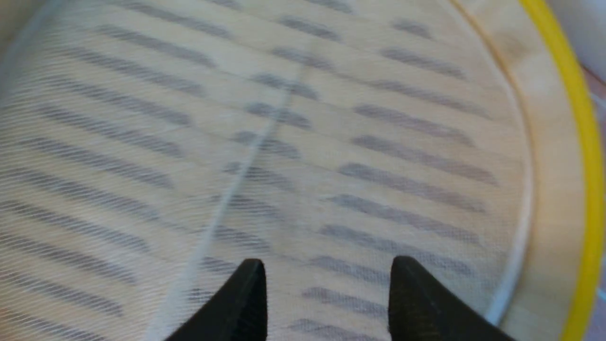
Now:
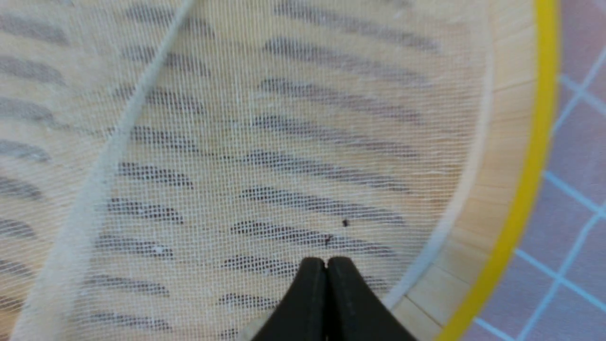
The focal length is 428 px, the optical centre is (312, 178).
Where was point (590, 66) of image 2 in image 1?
out of view
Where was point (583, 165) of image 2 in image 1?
out of view
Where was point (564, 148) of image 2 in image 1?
out of view
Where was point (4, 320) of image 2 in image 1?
out of view
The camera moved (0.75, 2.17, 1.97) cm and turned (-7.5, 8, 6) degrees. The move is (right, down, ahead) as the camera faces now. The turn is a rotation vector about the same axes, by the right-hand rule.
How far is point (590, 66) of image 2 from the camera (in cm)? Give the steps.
In image 1: out of view, so can't triangulate
Depth ≈ 19.1 cm
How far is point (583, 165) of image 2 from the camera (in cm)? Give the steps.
In image 1: out of view, so can't triangulate
Depth ≈ 19.5 cm
